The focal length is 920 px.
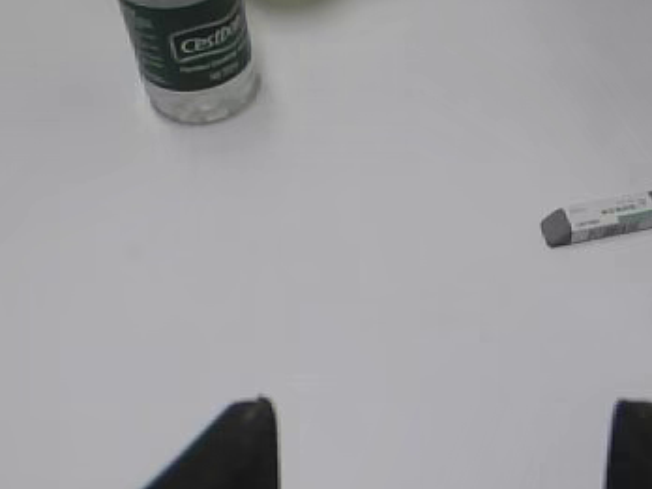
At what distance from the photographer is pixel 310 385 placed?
0.39 metres

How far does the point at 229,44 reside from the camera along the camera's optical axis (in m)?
0.46

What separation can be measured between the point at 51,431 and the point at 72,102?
0.20 m

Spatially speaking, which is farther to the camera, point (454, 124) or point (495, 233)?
point (454, 124)

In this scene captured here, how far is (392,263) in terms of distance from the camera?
16.81 inches

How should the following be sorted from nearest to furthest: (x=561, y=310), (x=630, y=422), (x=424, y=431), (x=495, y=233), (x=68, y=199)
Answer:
(x=630, y=422) → (x=424, y=431) → (x=561, y=310) → (x=495, y=233) → (x=68, y=199)

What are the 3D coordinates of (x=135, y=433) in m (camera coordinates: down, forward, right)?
(0.076, 0.383, -0.075)

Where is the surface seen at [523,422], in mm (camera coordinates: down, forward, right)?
(73, 372, 81)

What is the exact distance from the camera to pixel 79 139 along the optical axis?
489mm

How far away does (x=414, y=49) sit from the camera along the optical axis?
1.706 feet

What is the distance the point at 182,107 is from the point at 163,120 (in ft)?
0.06

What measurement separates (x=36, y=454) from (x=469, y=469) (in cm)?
17.0

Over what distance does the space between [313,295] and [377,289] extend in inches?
1.13

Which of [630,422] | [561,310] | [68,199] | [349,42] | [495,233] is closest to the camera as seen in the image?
[630,422]

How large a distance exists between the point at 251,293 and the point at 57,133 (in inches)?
5.87

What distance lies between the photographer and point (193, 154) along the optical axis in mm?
479

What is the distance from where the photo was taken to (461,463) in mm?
364

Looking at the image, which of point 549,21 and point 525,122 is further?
point 549,21

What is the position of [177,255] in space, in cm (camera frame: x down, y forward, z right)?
(0.5, 43.8, -6.9)

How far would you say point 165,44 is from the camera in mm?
447

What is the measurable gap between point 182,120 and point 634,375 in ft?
0.85

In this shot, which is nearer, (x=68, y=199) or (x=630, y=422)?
(x=630, y=422)

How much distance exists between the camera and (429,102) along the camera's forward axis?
0.49 m
